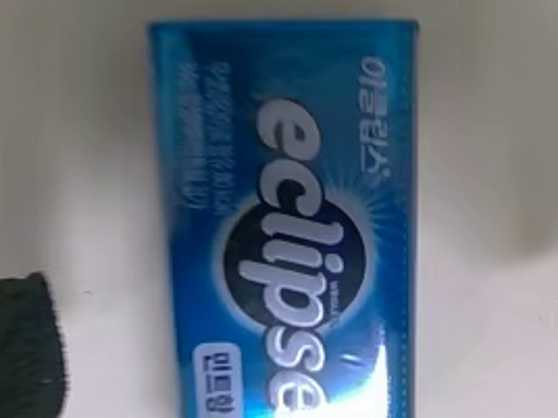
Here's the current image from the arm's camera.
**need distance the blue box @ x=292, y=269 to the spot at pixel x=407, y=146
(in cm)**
2.5 centimeters

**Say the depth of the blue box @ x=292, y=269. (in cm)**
12.1 centimeters

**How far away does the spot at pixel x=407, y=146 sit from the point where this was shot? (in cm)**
11.9 centimeters

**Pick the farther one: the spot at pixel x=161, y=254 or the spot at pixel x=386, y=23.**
The spot at pixel x=161, y=254

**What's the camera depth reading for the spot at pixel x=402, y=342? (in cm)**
12.5 centimeters

